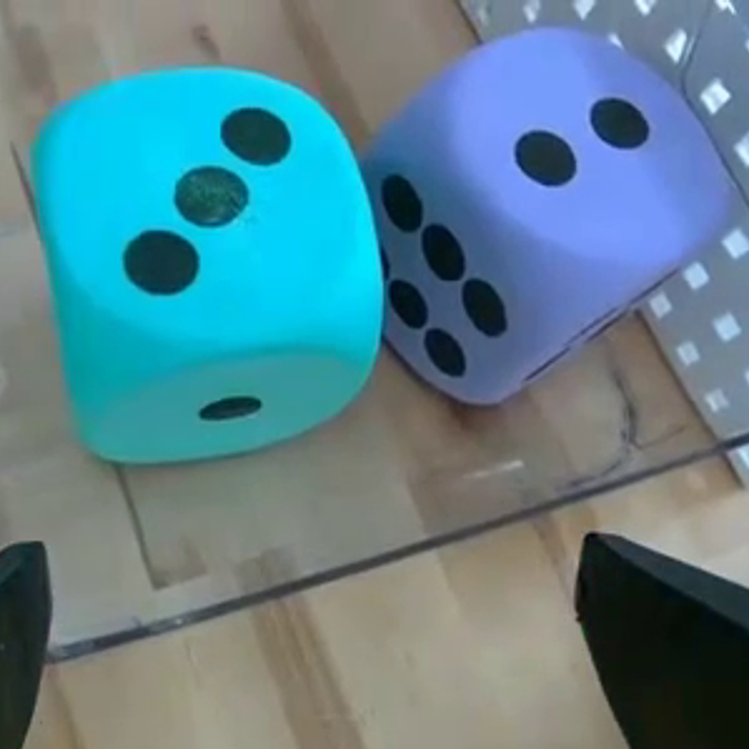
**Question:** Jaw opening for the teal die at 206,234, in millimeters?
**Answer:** Approximately 78 millimeters

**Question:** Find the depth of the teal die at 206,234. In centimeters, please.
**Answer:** Approximately 19.1 centimeters

